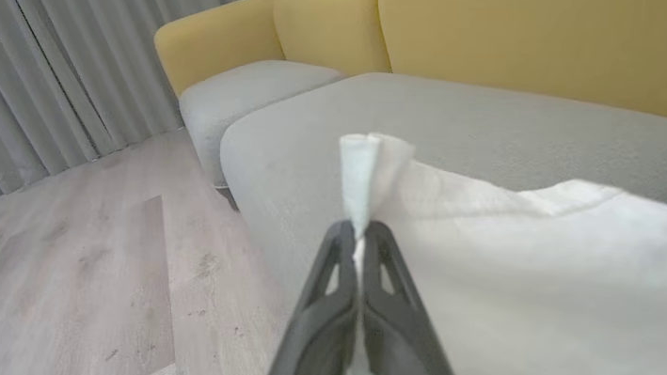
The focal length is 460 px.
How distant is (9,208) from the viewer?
8.538 feet

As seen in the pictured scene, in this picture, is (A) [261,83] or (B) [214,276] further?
(A) [261,83]

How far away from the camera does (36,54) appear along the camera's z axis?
2.844 m

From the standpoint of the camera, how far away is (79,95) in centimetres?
299.1

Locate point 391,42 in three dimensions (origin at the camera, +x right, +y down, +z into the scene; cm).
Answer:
(17.8, -44.1, 140.0)

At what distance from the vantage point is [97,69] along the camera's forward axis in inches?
117.54

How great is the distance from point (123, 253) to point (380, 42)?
110.9 cm

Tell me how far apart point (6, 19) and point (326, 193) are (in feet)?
9.833

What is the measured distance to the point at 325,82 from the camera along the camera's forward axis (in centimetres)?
150.3

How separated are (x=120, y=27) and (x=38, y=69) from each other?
0.553 m

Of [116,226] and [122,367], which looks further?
[116,226]

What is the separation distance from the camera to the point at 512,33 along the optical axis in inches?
35.68

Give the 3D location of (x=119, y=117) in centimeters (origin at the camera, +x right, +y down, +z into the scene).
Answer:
(-141.3, -46.6, 310.1)

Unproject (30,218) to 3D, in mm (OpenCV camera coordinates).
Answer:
(-1477, 153, 2281)

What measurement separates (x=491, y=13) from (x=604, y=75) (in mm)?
301

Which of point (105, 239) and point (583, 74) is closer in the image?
point (583, 74)

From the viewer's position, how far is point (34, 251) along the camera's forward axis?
73.03 inches

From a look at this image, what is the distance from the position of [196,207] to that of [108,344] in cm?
71.6

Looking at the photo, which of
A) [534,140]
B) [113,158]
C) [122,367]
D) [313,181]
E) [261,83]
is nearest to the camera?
[534,140]

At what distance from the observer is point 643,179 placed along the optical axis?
48.8 centimetres

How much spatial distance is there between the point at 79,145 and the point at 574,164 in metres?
3.191

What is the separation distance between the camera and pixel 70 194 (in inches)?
97.90

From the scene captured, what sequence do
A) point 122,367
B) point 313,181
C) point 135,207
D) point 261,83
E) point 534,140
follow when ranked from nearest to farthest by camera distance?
point 534,140
point 313,181
point 122,367
point 261,83
point 135,207
